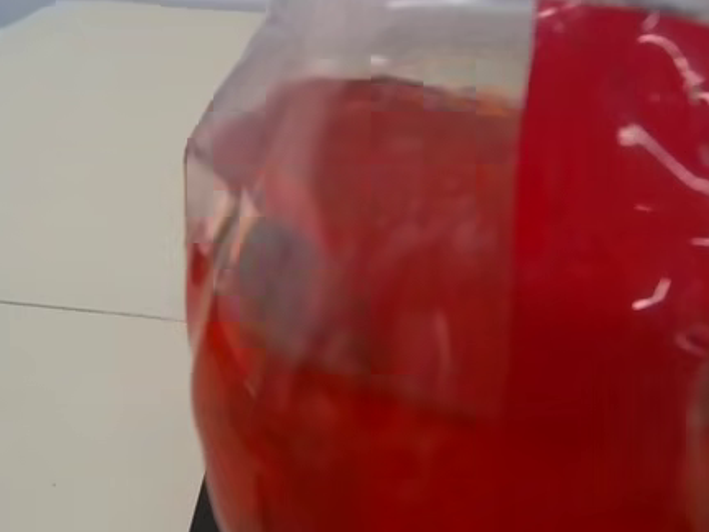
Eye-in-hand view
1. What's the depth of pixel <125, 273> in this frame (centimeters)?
25.2
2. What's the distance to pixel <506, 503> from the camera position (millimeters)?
91
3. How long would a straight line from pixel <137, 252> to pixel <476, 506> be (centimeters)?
20.9
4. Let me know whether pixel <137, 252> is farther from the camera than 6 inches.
Yep.
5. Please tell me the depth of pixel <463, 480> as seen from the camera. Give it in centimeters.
9.5
